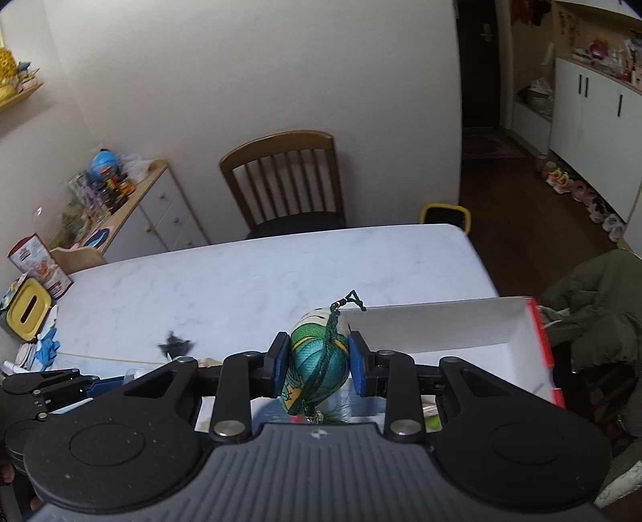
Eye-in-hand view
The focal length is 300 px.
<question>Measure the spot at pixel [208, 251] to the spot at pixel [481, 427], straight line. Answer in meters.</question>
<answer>0.679</answer>
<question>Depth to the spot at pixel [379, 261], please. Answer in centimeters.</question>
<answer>53.1</answer>
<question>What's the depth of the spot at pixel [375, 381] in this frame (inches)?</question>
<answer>3.7</answer>
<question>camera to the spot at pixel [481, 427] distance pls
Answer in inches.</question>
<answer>2.0</answer>
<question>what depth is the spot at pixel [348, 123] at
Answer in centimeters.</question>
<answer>107.1</answer>
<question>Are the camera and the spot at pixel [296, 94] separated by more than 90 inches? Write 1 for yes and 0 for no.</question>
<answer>0</answer>
